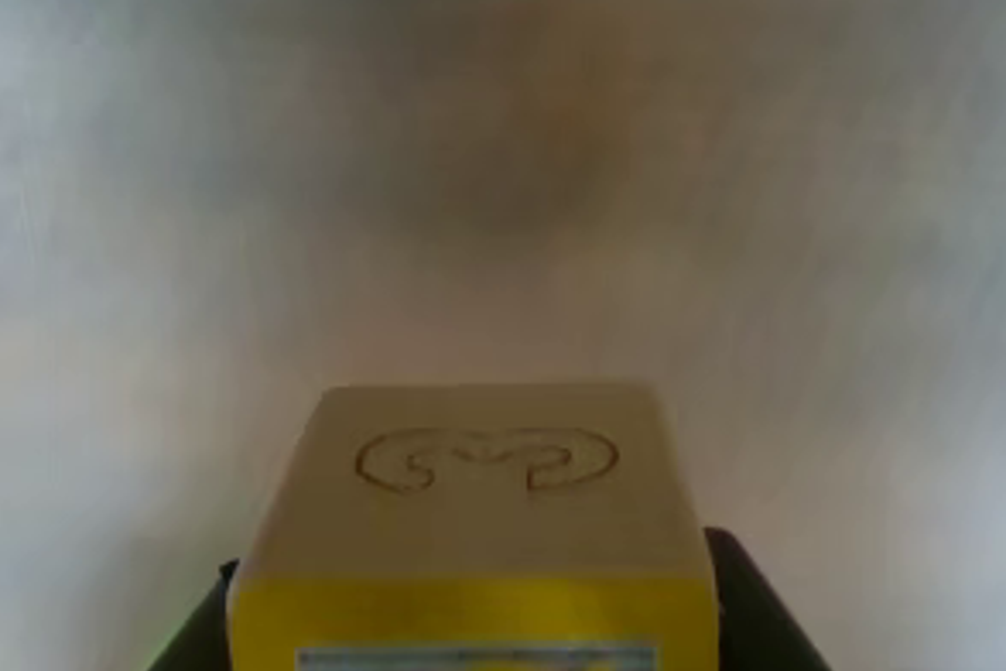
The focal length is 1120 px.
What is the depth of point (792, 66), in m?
0.09
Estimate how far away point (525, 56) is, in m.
0.09
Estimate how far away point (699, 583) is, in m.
0.07
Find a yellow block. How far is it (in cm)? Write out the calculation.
Location: (470, 593)
Opposite edges: (230, 611), (713, 611)
Apparent span = 713 - 230 = 483 px
True span: about 3.1 cm
Depth = focal length * true span / apparent span = 1120 * 3.1 / 483 = 7.2 cm
